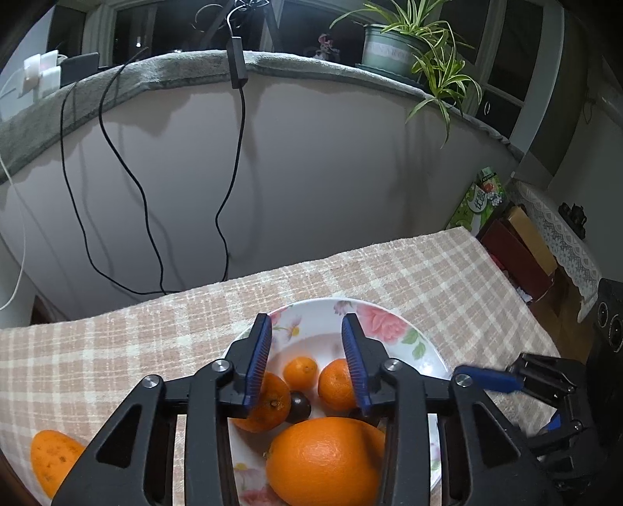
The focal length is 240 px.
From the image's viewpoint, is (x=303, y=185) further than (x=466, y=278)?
Yes

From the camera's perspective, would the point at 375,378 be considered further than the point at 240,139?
No

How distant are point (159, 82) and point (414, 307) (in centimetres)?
37.3

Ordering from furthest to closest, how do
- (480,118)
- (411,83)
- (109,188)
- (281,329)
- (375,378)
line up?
(480,118) > (411,83) > (109,188) > (281,329) > (375,378)

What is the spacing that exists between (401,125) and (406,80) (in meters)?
0.095

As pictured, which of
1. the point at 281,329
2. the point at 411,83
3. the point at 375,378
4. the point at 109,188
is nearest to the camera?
the point at 375,378

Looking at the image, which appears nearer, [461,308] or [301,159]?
[461,308]

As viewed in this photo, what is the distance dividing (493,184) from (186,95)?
0.820m

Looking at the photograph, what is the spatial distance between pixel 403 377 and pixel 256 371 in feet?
0.172

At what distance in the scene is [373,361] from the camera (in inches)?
3.18

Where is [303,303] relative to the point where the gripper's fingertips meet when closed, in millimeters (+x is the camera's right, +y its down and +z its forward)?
(-3, -2, 45)

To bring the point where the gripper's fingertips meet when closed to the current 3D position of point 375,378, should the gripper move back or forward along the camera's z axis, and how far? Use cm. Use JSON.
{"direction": "back", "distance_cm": 5.9}

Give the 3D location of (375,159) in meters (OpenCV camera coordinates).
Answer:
(0.130, -0.190, 0.413)

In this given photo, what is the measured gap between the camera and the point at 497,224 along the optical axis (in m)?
0.598

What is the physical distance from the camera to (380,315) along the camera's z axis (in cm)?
18.3

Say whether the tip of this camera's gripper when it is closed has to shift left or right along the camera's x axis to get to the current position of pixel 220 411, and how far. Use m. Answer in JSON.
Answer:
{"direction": "left", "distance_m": 0.027}

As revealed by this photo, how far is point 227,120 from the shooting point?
0.846 ft

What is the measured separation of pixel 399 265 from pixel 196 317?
0.228 meters

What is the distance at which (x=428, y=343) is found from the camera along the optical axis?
16.9 centimetres

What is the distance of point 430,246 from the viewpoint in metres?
0.313

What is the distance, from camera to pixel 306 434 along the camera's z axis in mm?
95

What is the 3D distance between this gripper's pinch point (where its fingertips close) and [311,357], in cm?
5.5

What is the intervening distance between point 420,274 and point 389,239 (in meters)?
0.402

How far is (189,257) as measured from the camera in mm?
395

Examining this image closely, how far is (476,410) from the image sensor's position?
4.9 centimetres

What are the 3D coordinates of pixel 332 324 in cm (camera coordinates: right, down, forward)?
(2.0, 5.0, 17.9)

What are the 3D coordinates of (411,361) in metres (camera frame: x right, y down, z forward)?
(0.084, 0.082, 0.167)
